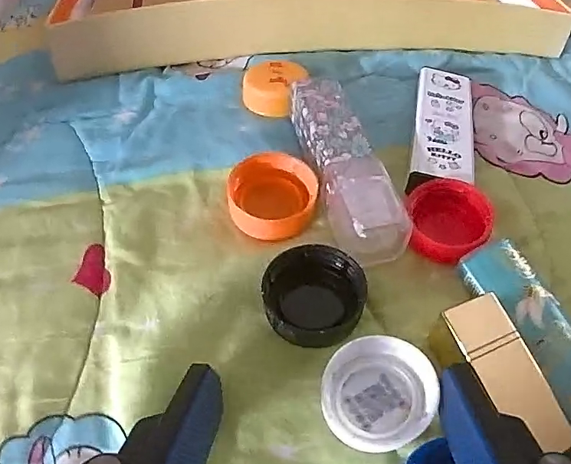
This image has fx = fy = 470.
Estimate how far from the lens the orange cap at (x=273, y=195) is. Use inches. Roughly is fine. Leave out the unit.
6

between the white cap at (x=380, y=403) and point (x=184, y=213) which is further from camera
point (x=184, y=213)

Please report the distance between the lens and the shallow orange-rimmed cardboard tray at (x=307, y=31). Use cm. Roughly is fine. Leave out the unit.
22

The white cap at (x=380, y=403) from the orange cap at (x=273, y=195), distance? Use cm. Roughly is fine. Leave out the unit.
8

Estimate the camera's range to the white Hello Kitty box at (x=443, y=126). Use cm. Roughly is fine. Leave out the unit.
18

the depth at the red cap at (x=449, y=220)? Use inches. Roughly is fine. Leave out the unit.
6

